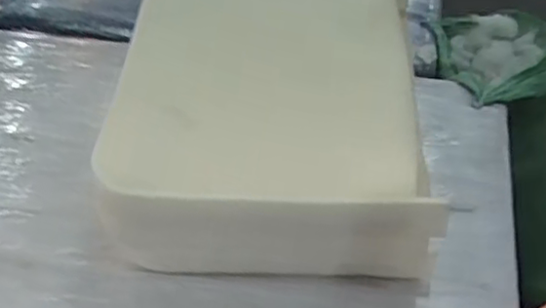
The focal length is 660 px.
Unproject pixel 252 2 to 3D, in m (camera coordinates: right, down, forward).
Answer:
(-0.034, -0.250, 1.085)

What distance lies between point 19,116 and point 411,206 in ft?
2.307

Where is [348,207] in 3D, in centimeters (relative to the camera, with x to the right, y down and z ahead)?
(8.7, 6.1, 76.3)

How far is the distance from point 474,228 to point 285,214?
1.045 feet

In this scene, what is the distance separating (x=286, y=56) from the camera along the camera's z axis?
1177mm

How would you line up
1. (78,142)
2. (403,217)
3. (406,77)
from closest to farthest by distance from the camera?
1. (403,217)
2. (78,142)
3. (406,77)

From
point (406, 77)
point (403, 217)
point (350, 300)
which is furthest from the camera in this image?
point (406, 77)

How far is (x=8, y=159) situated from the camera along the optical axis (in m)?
1.061

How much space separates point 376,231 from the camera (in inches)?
30.79

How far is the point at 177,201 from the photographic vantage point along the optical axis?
0.763m

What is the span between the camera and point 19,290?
88.5 cm

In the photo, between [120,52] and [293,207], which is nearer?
[293,207]

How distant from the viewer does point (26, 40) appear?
50.68 inches

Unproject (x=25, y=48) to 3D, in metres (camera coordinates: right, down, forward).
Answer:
(-0.473, -0.203, 1.263)

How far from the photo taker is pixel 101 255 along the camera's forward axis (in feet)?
2.994

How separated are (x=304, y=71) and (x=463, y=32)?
1.092ft

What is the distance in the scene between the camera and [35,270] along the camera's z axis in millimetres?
906

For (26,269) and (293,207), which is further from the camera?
(26,269)

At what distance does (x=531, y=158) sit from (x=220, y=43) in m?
0.650

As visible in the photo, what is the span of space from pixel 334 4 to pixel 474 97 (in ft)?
0.981

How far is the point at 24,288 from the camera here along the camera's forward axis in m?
0.887

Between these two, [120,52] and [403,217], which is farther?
[120,52]

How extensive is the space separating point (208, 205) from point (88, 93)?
1.612ft
